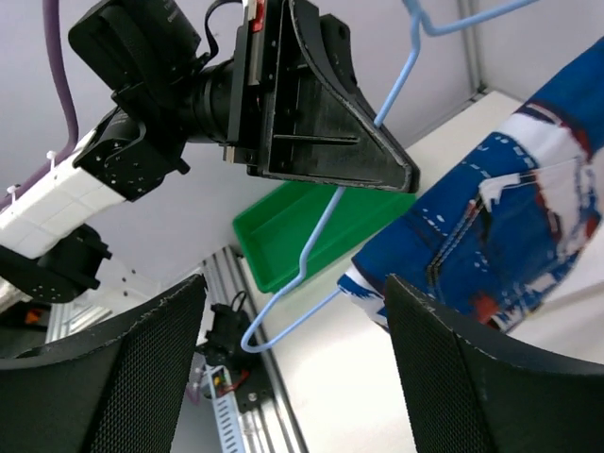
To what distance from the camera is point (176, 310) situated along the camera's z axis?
0.378 feet

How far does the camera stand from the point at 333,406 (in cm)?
57.7

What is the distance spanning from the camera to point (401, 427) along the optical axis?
517 millimetres

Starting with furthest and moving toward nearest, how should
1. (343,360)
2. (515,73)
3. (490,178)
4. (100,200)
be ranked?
(515,73) > (343,360) > (100,200) > (490,178)

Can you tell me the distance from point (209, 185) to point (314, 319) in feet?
1.20

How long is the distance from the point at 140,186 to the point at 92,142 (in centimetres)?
5.3

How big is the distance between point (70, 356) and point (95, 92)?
0.68 meters

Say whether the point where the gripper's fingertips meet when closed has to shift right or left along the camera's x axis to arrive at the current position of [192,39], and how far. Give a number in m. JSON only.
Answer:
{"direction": "left", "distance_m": 0.069}

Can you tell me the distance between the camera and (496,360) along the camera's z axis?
7.0 centimetres

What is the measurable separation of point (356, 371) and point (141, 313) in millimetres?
549

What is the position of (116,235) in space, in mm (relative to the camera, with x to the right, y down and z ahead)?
(-400, 13, 794)

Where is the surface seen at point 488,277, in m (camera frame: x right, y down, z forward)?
(0.135, 0.035, 0.266)

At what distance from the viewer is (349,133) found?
0.20 metres

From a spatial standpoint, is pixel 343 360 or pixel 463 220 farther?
pixel 343 360

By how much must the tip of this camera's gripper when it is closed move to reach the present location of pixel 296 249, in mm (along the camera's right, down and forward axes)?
(-7, 23, 659)

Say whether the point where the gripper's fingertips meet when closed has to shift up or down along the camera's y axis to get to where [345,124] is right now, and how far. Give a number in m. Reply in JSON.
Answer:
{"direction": "up", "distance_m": 0.077}

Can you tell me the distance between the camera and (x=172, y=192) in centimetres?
78.2

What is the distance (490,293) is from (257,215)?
66.0 cm

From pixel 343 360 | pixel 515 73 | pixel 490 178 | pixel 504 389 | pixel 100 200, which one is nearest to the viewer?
pixel 504 389

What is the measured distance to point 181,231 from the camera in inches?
33.45

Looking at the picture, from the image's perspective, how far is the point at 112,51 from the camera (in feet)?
0.78

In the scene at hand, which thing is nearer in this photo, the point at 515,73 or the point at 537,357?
the point at 537,357

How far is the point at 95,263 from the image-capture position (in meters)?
0.47

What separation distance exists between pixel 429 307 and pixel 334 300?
0.60m

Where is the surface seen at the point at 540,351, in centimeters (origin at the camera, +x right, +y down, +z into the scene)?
(5.1, 2.6, 7.8)

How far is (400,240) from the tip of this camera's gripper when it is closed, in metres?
0.12
